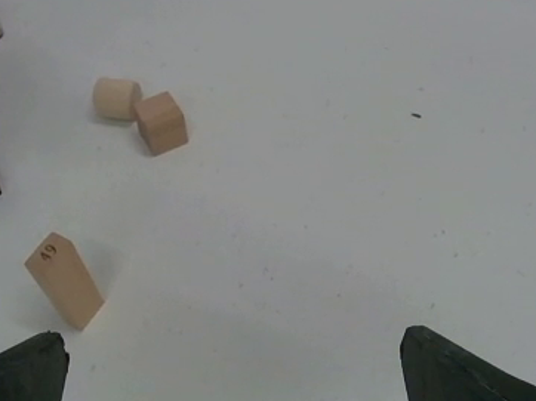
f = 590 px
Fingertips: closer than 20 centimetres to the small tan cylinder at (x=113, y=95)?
no
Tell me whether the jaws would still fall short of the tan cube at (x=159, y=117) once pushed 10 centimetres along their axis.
yes
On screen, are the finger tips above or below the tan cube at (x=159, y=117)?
In the photo, the finger tips are below the tan cube at (x=159, y=117).
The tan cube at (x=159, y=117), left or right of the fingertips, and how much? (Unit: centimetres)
Close to 6.2 centimetres to the left.
